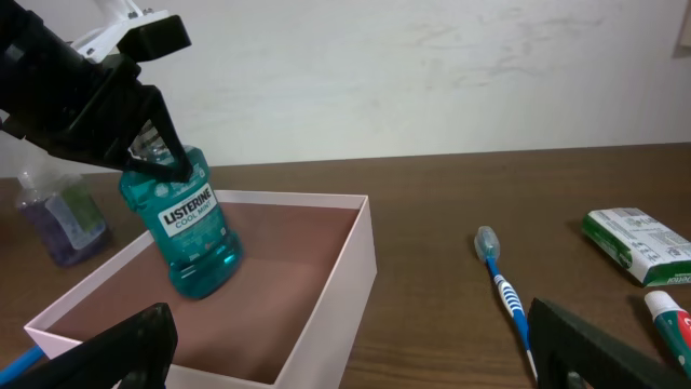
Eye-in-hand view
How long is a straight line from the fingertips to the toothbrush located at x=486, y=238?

30.3 cm.

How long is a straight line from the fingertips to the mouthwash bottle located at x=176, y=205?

24.7 cm.

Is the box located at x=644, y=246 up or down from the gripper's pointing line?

Down.

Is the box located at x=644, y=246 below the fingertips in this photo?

No.

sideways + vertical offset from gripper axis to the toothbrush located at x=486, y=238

14.6 cm right, 12.0 cm down.

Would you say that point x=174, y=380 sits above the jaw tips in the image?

No.

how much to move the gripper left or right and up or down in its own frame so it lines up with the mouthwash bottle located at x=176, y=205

14.2 cm left, 6.2 cm down.

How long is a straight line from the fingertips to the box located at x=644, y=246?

34.1 cm.

